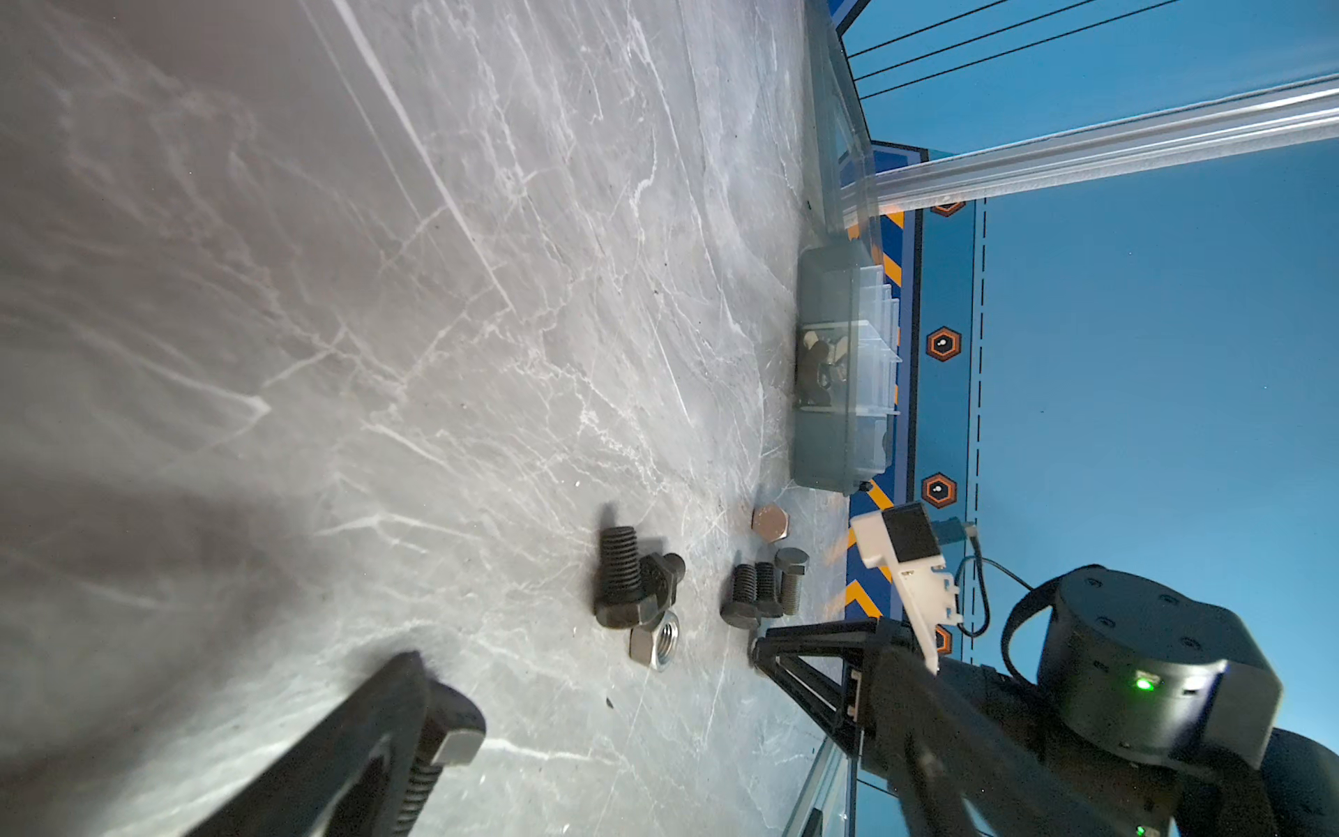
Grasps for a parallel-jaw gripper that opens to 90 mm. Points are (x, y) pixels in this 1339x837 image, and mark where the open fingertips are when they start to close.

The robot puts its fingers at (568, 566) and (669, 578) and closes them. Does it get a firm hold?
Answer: Yes

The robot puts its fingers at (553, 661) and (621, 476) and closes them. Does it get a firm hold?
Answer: No

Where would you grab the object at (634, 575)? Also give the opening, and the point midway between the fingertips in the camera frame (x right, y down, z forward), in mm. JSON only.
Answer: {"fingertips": [[608, 655], [642, 513]], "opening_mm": 54, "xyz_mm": [-11, 67, 196]}

